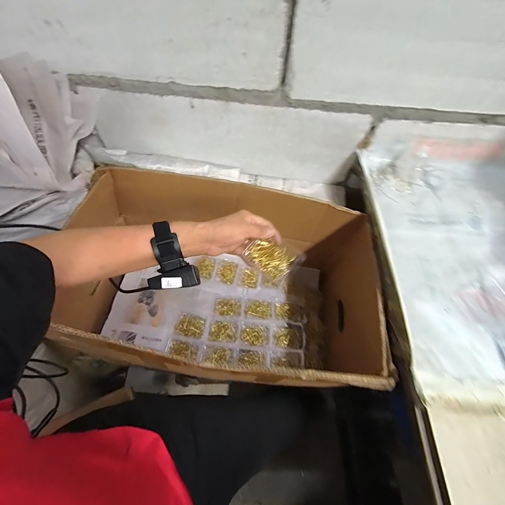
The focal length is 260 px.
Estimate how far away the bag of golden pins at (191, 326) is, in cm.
65.7
